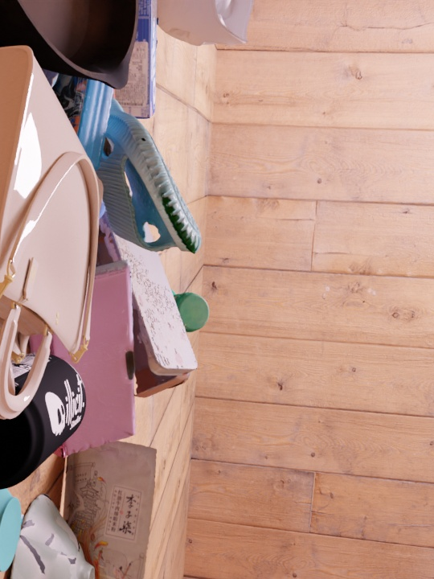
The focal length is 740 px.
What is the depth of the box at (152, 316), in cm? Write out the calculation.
Edges: (106, 215), (157, 393)
Actual size ≈ 20.5 cm
Size in the image = sqrt((157 - 106)^2 + (393 - 215)^2) = 185 px
Distance = focal length * actual size / size in the image = 740 * 20.5 / 185 = 82.0 cm
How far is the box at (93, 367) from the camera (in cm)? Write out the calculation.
Edges: (98, 266), (102, 443)
Actual size ≈ 17.8 cm
Size in the image = sqrt((102 - 98)^2 + (443 - 266)^2) = 177 px
Distance = focal length * actual size / size in the image = 740 * 17.8 / 177 = 74.4 cm
